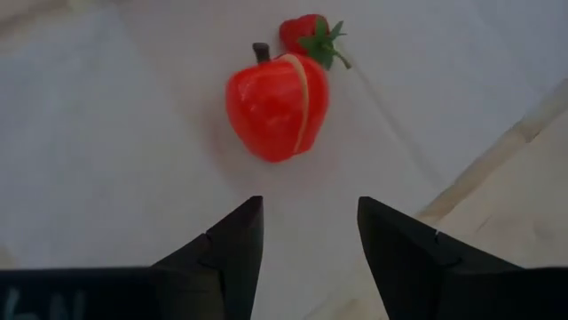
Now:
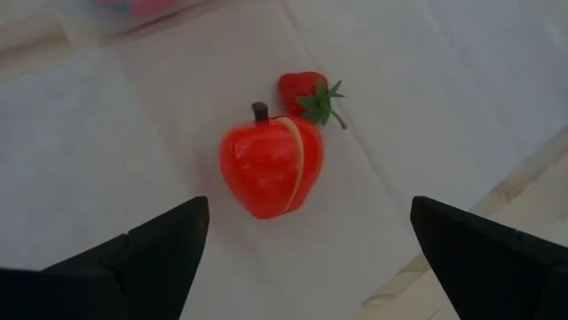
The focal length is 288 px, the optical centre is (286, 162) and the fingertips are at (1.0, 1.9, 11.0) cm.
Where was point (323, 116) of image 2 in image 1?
[327, 60]
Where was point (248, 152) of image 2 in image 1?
[252, 91]
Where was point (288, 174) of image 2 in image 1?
[294, 113]
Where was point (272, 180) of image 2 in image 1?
[278, 121]
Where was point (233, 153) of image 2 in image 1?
[238, 95]
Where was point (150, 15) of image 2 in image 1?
out of view
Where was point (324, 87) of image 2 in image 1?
[324, 27]
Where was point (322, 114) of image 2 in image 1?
[325, 57]
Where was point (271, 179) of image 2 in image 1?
[277, 119]
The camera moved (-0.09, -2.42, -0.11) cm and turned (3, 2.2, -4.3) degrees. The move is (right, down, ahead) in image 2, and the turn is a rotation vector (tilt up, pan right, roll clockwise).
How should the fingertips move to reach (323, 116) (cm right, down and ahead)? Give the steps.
In image 1: (327, 60)
Lens distortion: small
Without the rotation = (327, 60) rotated by (-3, -2.2, 4.3) degrees = (322, 80)
Shift in y = 80 - 116 = -36 px
Pixels from centre = 80 - 162 = -82 px
Depth = (focal length * move down - pixels from centre * move ahead) / shift = (288 * (-2.42) - (-82) * (-0.11)) / (-36) = (-696.96 - 9.02) / (-36) = -705.98 / (-36) = 19.6 cm
Right of the camera = (x - centre x) * depth / focal length = (323 - 286) * 19.6 / 288 = 2.5 cm
Down from the camera = (y - centre y) * depth / focal length = (116 - 162) * 19.6 / 288 = -3.1 cm
From the fingertips = (right, down, depth) - fingertips = (2.5, -3.1, 19.6) - (1.0, 1.9, 11.0) = (1.5, -5.0, 8.6) cm
If I closed now, would that point be between the fingertips? no
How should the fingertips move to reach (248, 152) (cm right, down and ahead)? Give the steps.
In image 1: (252, 91)
Lens distortion: small
Without the rotation = (252, 91) rotated by (-3, -2.2, 4.3) degrees = (246, 104)
Shift in y = 104 - 152 = -48 px
Pixels from centre = 104 - 162 = -58 px
Depth = (focal length * move down - pixels from centre * move ahead) / shift = (288 * (-2.42) - (-58) * (-0.11)) / (-48) = (-696.96 - 6.38) / (-48) = -703.34 / (-48) = 14.7 cm
Right of the camera = (x - centre x) * depth / focal length = (248 - 286) * 14.7 / 288 = -1.9 cm
Down from the camera = (y - centre y) * depth / focal length = (152 - 162) * 14.7 / 288 = -0.5 cm
From the fingertips = (right, down, depth) - fingertips = (-1.9, -0.5, 14.7) - (1.0, 1.9, 11.0) = (-2.9, -2.4, 3.7) cm
If I closed now, would that point be between the fingertips? no
